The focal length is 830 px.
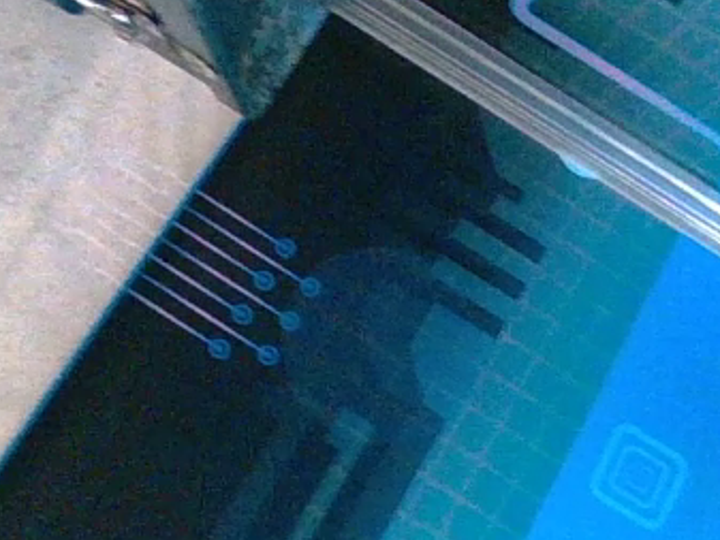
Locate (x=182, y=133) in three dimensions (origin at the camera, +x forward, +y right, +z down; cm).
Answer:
(54.5, -11.8, -9.0)

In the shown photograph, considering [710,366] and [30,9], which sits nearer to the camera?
[30,9]

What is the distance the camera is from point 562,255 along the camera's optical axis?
0.814m

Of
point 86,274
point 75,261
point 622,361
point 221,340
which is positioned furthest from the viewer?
point 622,361

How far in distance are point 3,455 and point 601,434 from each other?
51.9 cm

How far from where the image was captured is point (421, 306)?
77.3 centimetres

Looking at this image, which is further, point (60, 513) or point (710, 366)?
point (710, 366)

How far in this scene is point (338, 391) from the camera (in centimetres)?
73.8

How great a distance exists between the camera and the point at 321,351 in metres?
0.744

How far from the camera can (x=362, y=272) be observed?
0.770 meters

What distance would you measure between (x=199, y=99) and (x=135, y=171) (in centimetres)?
7.3

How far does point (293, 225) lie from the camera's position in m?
0.767

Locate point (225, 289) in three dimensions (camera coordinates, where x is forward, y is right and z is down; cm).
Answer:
(73.9, -12.1, 1.7)

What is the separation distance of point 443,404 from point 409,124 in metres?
0.270

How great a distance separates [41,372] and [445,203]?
408 millimetres

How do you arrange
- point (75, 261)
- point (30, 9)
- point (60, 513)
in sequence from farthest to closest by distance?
point (60, 513)
point (75, 261)
point (30, 9)

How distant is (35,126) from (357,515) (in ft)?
1.622

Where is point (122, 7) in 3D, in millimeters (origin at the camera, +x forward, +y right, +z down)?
(222, -64, -71)

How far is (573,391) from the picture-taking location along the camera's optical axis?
2.566 ft

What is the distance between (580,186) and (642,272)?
10.2cm

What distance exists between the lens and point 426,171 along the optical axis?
807 mm

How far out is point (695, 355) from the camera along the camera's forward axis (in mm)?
815

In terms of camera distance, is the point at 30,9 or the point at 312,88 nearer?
the point at 30,9
